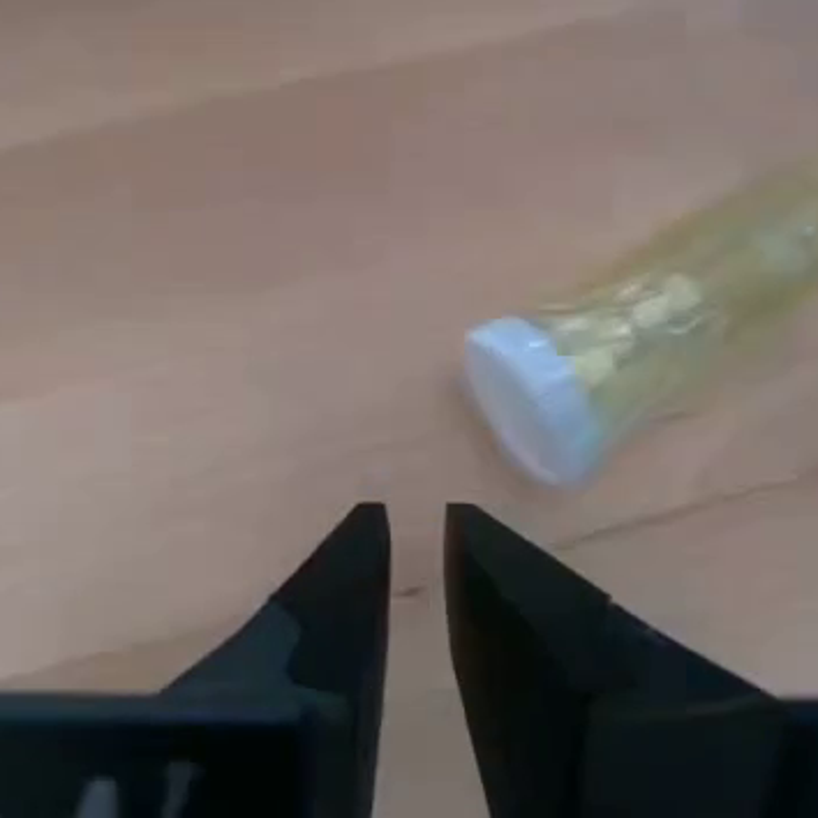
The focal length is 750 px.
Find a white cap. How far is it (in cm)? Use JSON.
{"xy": [534, 405], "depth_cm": 12.0}
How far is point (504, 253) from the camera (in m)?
0.134
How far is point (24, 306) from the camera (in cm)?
13.4
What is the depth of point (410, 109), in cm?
13.8
